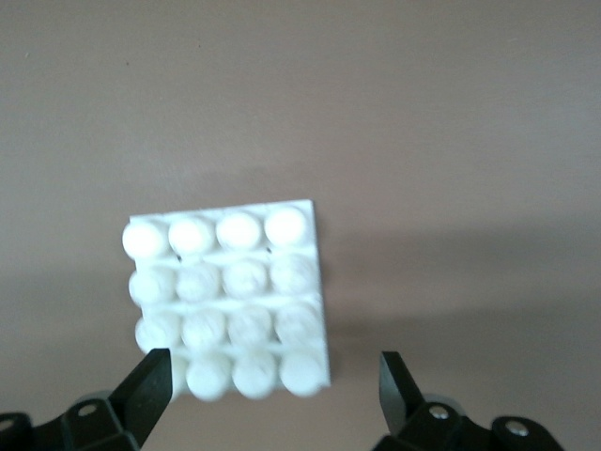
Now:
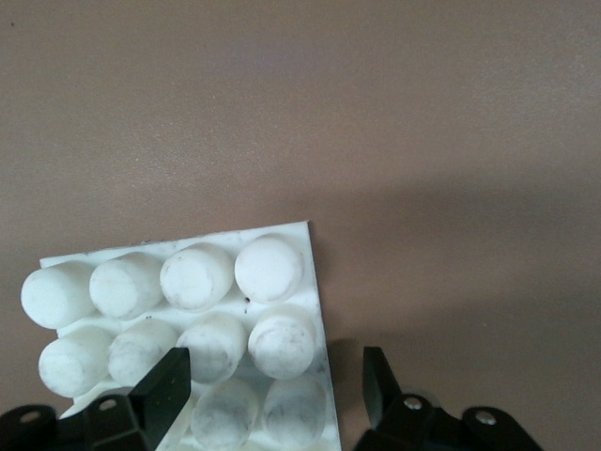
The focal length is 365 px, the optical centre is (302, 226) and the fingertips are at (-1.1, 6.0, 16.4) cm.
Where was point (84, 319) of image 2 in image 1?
[160, 259]
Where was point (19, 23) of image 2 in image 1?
[131, 63]
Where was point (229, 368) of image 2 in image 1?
[257, 290]
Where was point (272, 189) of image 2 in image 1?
[290, 179]
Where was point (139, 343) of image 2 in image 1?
[200, 272]
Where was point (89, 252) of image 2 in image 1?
[164, 213]
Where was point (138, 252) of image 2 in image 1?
[199, 214]
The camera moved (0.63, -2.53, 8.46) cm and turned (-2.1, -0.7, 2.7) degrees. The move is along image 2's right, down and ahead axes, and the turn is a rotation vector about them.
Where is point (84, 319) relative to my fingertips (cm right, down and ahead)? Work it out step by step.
In image 1: (160, 259)
Lens distortion: small
With the camera's turn undone = (160, 259) rotated by (2.1, 0.7, -2.7) degrees = (167, 252)
Shift in x = 167 − 84 = 83 px
Pixels from centre = 167 − 302 = -135 px
Depth = (focal length × move right − pixels from centre × move ahead) ÷ shift = (365 × 0.63 − (-135) × 8.46) ÷ 83 = (229.95 − (-1142.1)) ÷ 83 = 1372.05 ÷ 83 = 16.5 cm
Right of the camera ≈ -10.0 cm
Down from the camera ≈ 4.3 cm
From the fingertips = (right, down, depth) − fingertips = (-10.0, 4.3, 16.5) − (-1.1, 6.0, 16.4) = (-8.9, -1.7, 0.1) cm
Between the fingers? no
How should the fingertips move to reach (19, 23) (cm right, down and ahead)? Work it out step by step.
In image 1: (131, 63)
Lens distortion: small
With the camera's turn undone = (131, 63) rotated by (2.1, 0.7, -2.7) degrees = (126, 56)
Shift in x = 126 − 19 = 107 px
Pixels from centre = 126 − 302 = -176 px
Depth = (focal length × move right − pixels from centre × move ahead) ÷ shift = (365 × 0.63 − (-176) × 8.46) ÷ 107 = (229.95 − (-1488.96)) ÷ 107 = 1718.91 ÷ 107 = 16.1 cm
Right of the camera ≈ -12.6 cm
Down from the camera ≈ -9.1 cm
From the fingertips = (right, down, depth) − fingertips = (-12.6, -9.1, 16.1) − (-1.1, 6.0, 16.4) = (-11.5, -15.1, -0.3) cm
Between the fingers? no
